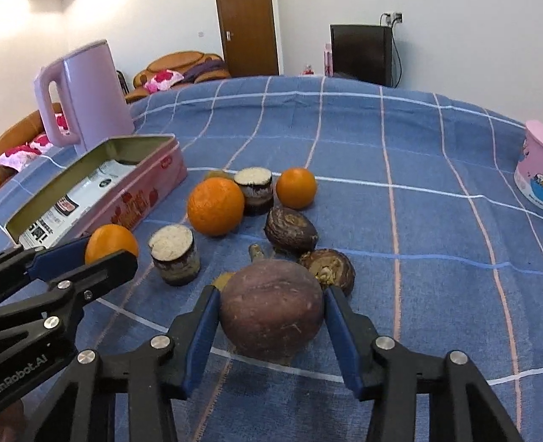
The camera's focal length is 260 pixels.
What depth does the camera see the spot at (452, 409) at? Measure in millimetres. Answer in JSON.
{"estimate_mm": 40}

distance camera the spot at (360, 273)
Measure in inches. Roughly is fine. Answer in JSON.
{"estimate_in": 6}

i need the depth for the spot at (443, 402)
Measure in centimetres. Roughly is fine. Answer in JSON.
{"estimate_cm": 5}

